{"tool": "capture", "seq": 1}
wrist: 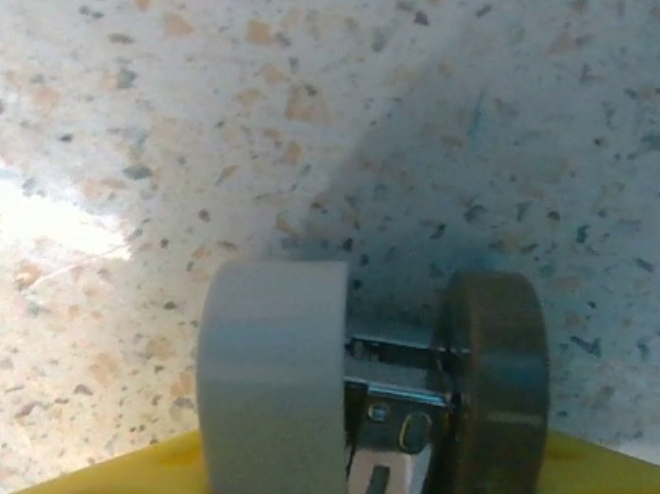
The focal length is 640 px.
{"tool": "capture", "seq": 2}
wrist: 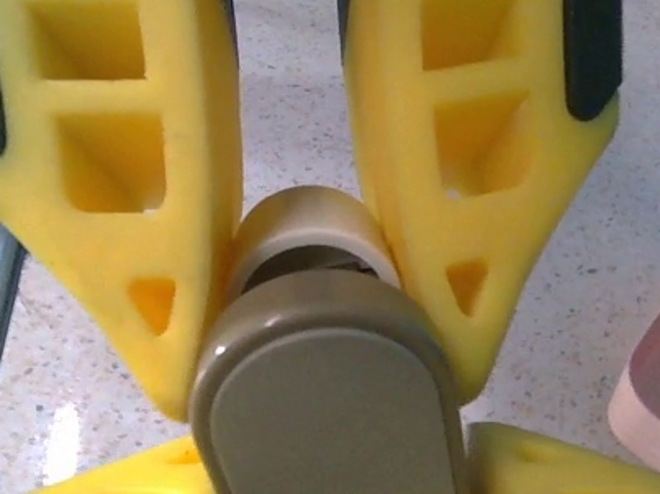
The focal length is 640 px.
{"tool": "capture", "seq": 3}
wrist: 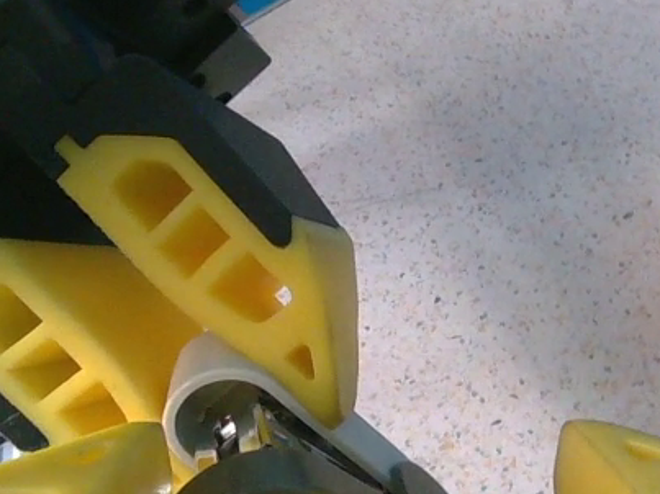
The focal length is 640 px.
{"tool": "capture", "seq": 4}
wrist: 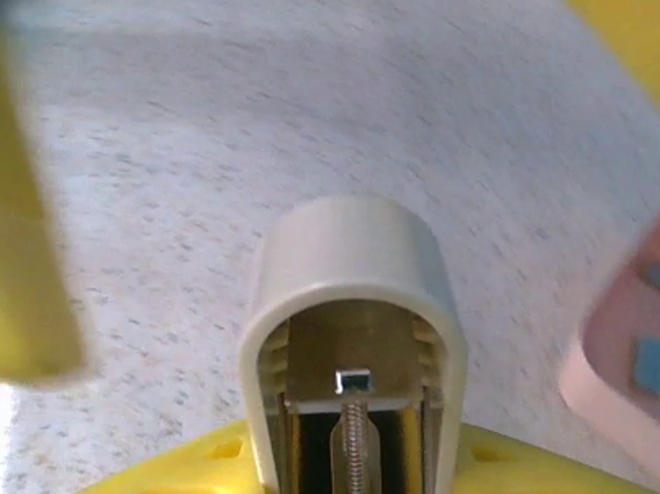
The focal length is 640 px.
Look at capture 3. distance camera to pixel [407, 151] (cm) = 41.2
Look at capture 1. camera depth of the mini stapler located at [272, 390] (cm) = 6.5
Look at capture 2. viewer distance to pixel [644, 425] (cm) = 25.5
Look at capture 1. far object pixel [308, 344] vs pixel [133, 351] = pixel [133, 351]
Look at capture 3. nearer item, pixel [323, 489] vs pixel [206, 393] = pixel [323, 489]
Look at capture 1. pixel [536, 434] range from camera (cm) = 6.6
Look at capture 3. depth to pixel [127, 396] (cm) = 11.3
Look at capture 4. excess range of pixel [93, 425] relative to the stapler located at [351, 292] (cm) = 20.4
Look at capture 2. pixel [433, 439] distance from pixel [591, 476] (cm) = 2.1
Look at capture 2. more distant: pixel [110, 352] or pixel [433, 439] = pixel [110, 352]
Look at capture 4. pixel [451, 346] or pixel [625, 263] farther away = pixel [625, 263]
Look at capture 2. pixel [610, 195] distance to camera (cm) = 37.1
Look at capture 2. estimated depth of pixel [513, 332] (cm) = 31.5
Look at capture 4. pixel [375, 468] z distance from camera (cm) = 7.3
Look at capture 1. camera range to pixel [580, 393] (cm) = 9.4
